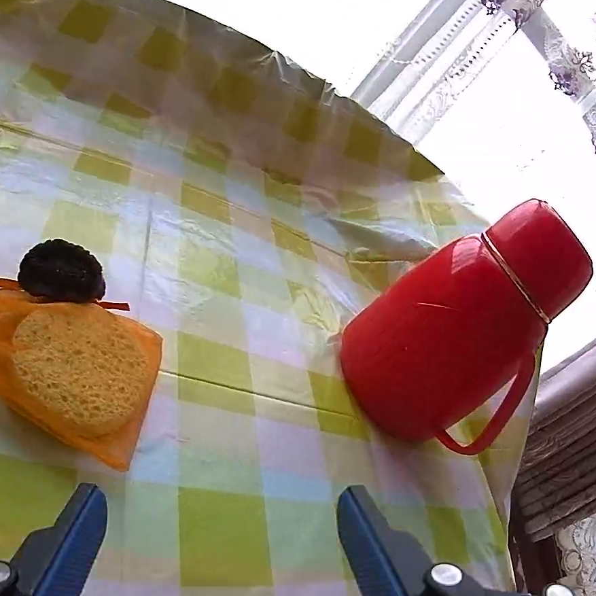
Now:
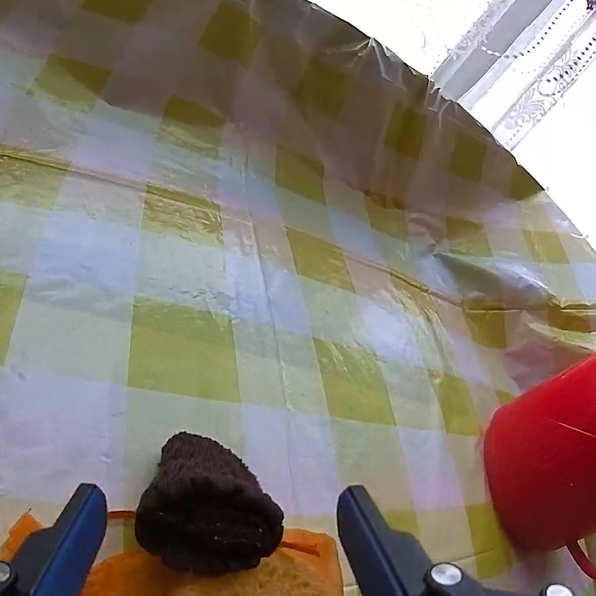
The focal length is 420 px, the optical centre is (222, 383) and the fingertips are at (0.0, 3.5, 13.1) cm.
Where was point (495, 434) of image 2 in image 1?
[349, 330]
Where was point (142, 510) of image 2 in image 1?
[22, 262]
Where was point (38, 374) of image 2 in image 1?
out of view
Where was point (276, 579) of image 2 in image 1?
[100, 325]
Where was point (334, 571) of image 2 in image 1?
[154, 351]
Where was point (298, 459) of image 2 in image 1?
[145, 292]
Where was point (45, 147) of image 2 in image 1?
[20, 120]
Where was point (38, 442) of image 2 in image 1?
out of view
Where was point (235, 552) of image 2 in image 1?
[69, 283]
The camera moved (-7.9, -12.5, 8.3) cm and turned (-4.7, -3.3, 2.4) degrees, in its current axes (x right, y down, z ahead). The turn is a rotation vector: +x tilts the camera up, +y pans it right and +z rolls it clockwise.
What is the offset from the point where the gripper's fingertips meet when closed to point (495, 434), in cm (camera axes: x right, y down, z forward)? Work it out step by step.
Same point in image 1: (349, 330)
Lens distortion: too large to triangulate
Estimated depth ≈ 27.8 cm
Right of the camera ≈ 21.5 cm
Down from the camera ≈ 4.0 cm
From the fingertips = (right, down, depth) − fingertips = (21.5, 4.0, 27.8) − (0.0, 3.5, 13.1) = (21.5, 0.5, 14.7) cm
Is that point where the fingertips would close? no
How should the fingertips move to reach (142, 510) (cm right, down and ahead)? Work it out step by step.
Same point in image 1: (22, 262)
Lens distortion: too large to triangulate
Estimated depth ≈ 13.1 cm
Right of the camera ≈ -2.6 cm
Down from the camera ≈ 4.1 cm
From the fingertips = (right, down, depth) − fingertips = (-2.6, 4.1, 13.1) − (0.0, 3.5, 13.1) = (-2.6, 0.6, 0.0) cm
Is that point where the fingertips would close? maybe
